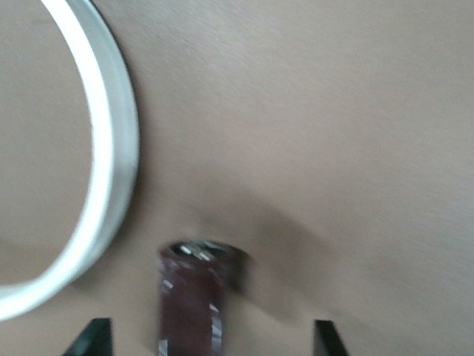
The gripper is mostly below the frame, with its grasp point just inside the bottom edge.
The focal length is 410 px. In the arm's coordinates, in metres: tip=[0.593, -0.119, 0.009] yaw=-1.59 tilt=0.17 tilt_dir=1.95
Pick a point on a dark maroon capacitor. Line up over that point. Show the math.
Dark maroon capacitor: at (192, 326)
Spot straight below the gripper: (211, 347)
Error right in the image ≈ -0.006 m
Error up in the image ≈ 0.012 m
Image right, in the arm's axes = (cos(yaw), sin(yaw)) = (cos(-1.59), sin(-1.59)) = (-0.019, -1.000)
Image up, in the arm's axes = (-sin(yaw), cos(yaw)) = (1.000, -0.019)
Move = error right × image right + error up × image up = -0.006 × (-0.019, -1.000) + 0.012 × (1.000, -0.019) = (0.012, 0.006) m
Goal = tip + move = (0.593, -0.119) + (0.012, 0.006) = (0.605, -0.113) m
Length of the move = √(0.012² + 0.006²) = 0.013 m
Lined up before the move (within 0.02 m)? 0.013 < 0.02, so yes
